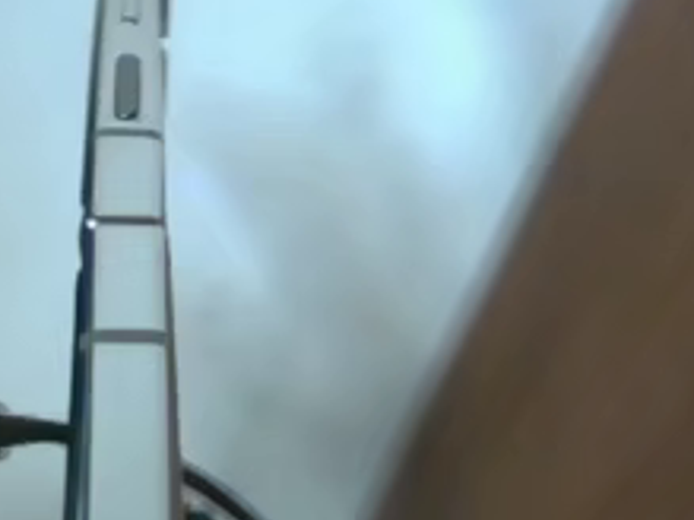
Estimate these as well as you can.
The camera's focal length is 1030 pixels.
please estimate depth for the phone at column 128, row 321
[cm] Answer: 8.7 cm, roughly.
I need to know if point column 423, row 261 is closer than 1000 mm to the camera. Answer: yes
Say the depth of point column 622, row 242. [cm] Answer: It's 54.2 cm away.
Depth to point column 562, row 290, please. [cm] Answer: Around 59.4 cm.
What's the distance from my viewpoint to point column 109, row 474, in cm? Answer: Looks like 7.6 cm.
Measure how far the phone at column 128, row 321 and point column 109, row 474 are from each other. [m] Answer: Looks like 0.015 m.
